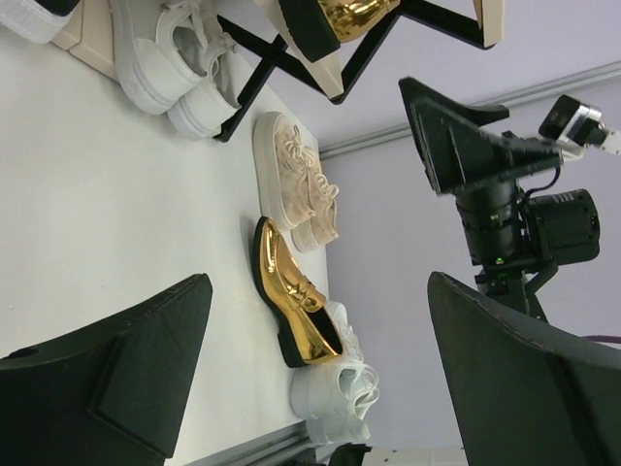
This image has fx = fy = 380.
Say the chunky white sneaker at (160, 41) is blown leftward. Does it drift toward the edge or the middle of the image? the edge
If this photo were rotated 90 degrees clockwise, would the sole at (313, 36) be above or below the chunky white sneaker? below
